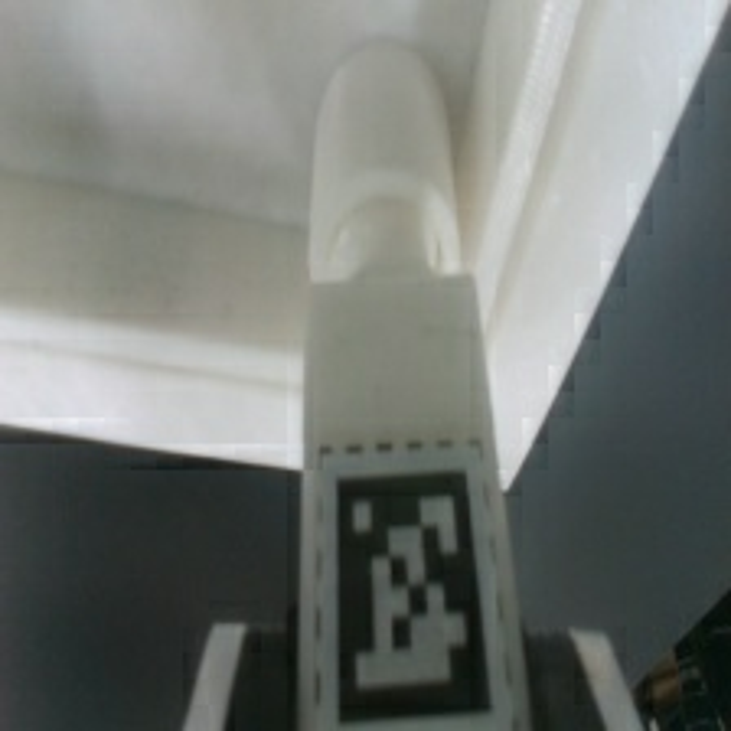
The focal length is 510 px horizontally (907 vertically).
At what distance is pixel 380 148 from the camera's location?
0.103 meters

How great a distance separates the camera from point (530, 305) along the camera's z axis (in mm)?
119

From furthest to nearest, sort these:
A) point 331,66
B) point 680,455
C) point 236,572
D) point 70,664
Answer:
1. point 70,664
2. point 236,572
3. point 680,455
4. point 331,66

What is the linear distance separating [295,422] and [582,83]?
0.082 metres

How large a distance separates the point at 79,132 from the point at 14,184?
0.064 feet

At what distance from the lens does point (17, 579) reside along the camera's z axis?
0.779 feet

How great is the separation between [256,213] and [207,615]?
0.161 meters

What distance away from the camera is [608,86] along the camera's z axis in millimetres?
93

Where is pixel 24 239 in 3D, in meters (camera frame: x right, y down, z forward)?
(-0.083, -0.016, 0.124)

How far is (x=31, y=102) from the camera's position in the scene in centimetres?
12.2

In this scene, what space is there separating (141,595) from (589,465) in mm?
205

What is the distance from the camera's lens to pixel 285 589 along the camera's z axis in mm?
248

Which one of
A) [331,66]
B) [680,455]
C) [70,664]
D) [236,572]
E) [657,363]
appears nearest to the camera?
[331,66]

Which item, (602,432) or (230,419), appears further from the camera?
(602,432)

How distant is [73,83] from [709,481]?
9.25 inches

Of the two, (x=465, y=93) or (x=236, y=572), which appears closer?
(x=465, y=93)

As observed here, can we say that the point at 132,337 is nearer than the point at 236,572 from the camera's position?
Yes

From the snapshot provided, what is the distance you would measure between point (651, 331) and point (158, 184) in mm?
151

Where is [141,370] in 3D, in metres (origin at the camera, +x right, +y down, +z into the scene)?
(-0.056, 0.001, 0.127)

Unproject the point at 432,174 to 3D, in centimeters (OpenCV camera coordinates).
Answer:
(1.2, -2.0, 10.1)

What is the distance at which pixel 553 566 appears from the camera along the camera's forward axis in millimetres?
242

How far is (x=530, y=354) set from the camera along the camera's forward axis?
12.7 centimetres

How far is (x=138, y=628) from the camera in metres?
0.266
